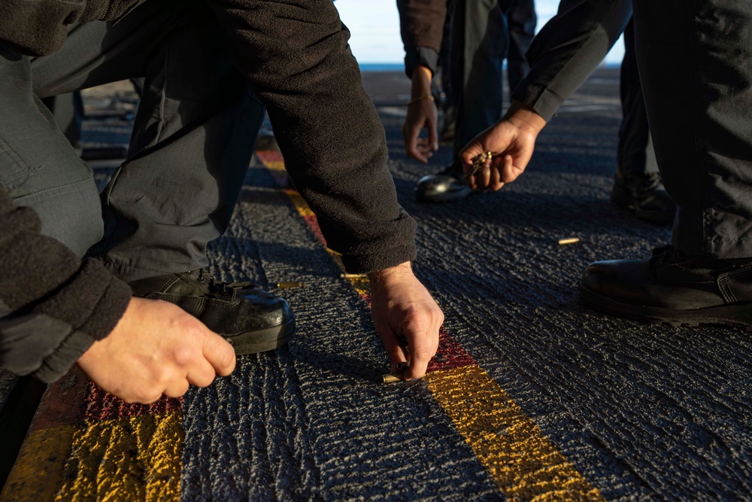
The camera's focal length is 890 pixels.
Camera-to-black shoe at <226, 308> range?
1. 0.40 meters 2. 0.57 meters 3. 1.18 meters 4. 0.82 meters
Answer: 3.
